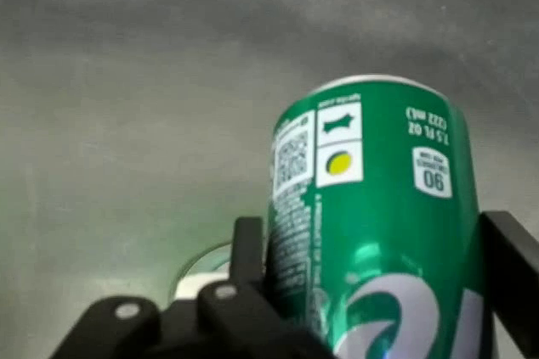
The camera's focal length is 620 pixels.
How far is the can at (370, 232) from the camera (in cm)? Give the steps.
True span ≈ 5.0 cm
Edge pixels: (268, 238), (478, 226)
Apparent span = √((478 - 268)² + (238 - 226)²) = 210 px
Depth = focal length × true span / apparent span = 620 × 5.0 / 210 = 14.8 cm
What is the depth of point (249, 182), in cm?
29.8
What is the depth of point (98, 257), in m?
0.332
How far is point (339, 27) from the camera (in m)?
0.244
